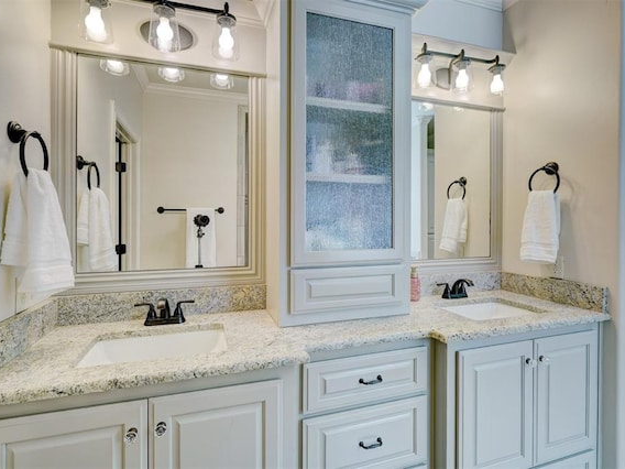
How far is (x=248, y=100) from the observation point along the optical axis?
1.72 m

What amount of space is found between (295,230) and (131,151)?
2.74ft

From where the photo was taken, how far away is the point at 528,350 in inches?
60.4

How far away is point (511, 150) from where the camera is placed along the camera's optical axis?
86.7 inches

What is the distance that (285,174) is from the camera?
1441 mm

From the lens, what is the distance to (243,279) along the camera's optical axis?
1726 mm

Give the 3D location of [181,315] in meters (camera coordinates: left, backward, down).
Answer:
(0.58, -1.52, 0.36)

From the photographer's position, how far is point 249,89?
5.64ft

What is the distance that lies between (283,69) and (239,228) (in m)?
0.75

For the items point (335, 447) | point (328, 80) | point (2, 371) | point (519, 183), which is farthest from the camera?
point (519, 183)

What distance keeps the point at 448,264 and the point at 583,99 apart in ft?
3.57

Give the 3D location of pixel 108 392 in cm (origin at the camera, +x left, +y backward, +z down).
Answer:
(59, -99, 46)

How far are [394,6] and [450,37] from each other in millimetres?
644

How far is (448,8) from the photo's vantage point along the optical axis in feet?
6.66

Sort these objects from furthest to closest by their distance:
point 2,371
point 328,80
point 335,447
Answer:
point 328,80 > point 335,447 > point 2,371

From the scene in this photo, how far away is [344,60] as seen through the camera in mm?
1533

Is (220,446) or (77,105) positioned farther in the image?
(77,105)

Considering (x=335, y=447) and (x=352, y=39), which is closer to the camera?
(x=335, y=447)

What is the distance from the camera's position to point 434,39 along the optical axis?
78.0 inches

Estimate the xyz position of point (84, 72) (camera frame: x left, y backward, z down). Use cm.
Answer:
(100, -149, -71)

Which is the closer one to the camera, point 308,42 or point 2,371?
point 2,371

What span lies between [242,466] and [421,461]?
2.48 ft

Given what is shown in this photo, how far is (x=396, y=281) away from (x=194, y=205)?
40.0 inches
